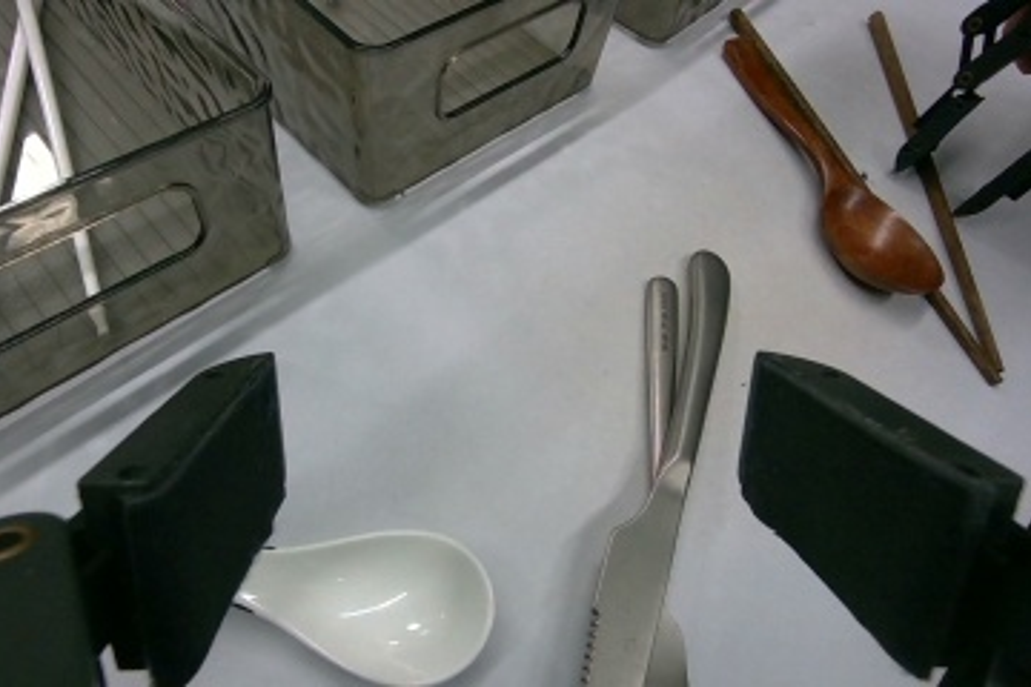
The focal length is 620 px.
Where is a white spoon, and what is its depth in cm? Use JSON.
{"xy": [373, 608], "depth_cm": 18.8}
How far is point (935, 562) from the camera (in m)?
0.066
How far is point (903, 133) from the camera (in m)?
0.336
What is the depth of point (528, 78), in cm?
27.6
